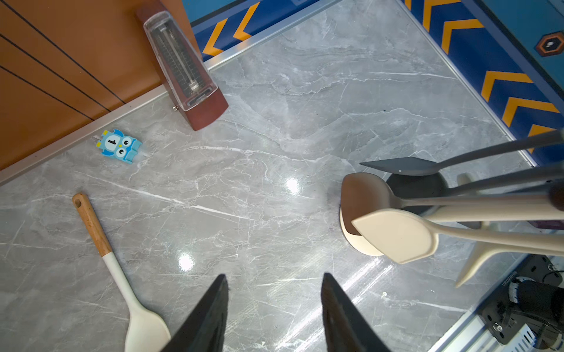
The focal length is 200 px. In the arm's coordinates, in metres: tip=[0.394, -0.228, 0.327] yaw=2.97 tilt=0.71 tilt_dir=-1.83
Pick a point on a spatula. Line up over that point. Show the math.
Spatula: pixel (147, 336)
Spot straight below the gripper: (264, 238)
Gap right in the picture: about -0.206 m
Gap up in the picture: about -0.154 m
Picture right, in the arm's axes = (cos(yaw), sin(yaw)) = (cos(2.97), sin(2.97)) = (-0.985, 0.171)
Picture up, in the arm's axes = (-sin(yaw), cos(yaw)) = (-0.171, -0.985)
Move = gap right * picture right + gap up * picture up = -0.206 * (-0.985, 0.171) + (-0.154) * (-0.171, -0.985) = (0.229, 0.116) m
Goal = tip + move = (0.394, -0.228) + (0.229, 0.116) = (0.623, -0.112) m
Distance to move = sqrt(0.229^2 + 0.116^2) = 0.257 m
Lined up before the move (within 0.02 m)? 0.257 >= 0.02, so no
